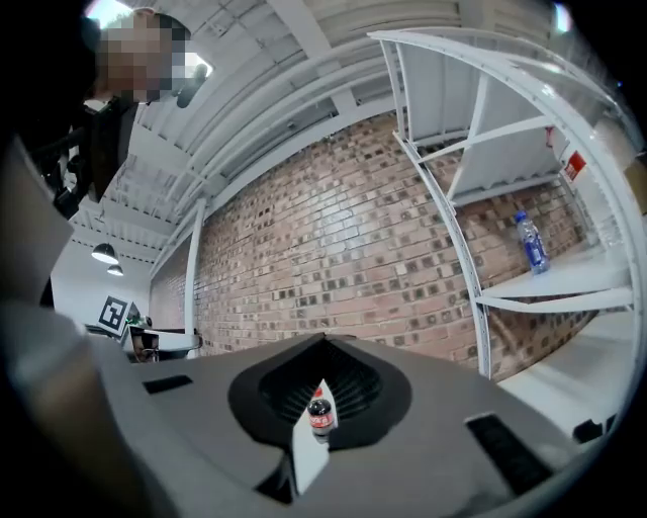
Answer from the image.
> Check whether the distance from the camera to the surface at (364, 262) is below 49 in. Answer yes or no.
yes
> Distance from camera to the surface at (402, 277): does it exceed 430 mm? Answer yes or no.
yes
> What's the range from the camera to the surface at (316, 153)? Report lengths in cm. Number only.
106.1
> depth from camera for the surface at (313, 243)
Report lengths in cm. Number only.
87.1
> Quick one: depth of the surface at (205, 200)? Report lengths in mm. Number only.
1611
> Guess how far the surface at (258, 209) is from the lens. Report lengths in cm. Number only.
119.3
